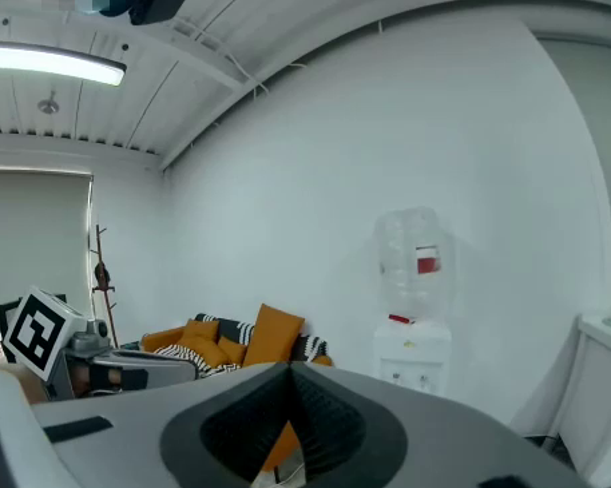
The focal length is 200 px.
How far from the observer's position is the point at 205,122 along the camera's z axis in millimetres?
1869

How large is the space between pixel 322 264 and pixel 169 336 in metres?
1.790

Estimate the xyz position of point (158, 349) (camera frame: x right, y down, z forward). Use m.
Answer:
(-1.463, 1.020, 1.545)

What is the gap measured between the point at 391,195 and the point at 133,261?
3009 mm

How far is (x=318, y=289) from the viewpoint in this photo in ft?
4.130

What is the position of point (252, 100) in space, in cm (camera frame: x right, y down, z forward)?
(-49.1, -137.9, 170.7)

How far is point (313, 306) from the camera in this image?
1.272m

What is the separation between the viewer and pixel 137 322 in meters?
2.053

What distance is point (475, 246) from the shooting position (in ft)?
2.645

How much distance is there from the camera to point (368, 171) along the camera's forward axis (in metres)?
1.114

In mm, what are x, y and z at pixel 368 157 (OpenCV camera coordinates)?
(362, -506, 1114)

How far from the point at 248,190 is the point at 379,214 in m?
1.092

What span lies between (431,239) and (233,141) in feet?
6.179

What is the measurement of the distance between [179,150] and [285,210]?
6.534ft

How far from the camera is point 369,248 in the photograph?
43.17 inches

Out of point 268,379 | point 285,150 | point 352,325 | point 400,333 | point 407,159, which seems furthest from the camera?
point 285,150

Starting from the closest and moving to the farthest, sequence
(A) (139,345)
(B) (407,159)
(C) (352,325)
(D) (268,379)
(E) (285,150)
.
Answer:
1. (D) (268,379)
2. (B) (407,159)
3. (C) (352,325)
4. (E) (285,150)
5. (A) (139,345)

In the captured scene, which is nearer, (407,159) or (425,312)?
(425,312)

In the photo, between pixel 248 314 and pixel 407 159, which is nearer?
pixel 407 159

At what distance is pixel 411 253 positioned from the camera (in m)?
0.740

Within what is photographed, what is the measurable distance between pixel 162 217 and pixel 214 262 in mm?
1483

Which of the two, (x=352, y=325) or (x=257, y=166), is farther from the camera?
(x=257, y=166)

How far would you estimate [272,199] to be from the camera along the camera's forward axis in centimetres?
149.9
